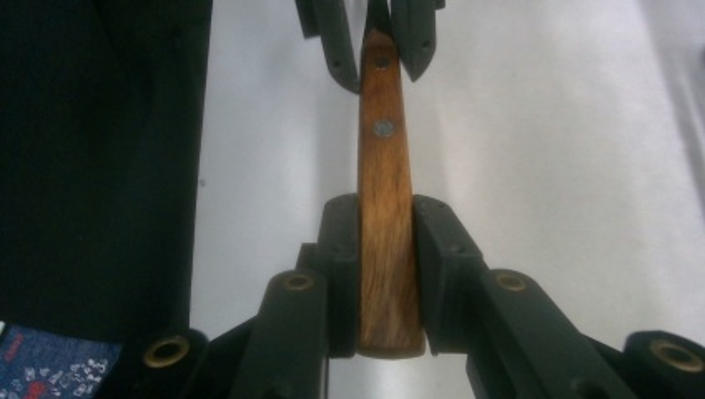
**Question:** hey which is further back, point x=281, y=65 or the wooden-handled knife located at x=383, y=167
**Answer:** Point x=281, y=65

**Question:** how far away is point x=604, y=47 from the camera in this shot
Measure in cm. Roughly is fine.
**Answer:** 18 cm

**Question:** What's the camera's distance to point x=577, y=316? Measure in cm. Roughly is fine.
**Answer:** 14 cm

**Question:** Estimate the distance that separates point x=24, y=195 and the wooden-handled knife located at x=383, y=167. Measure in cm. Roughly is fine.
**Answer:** 17 cm

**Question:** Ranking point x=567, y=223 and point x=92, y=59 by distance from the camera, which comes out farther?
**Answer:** Point x=92, y=59

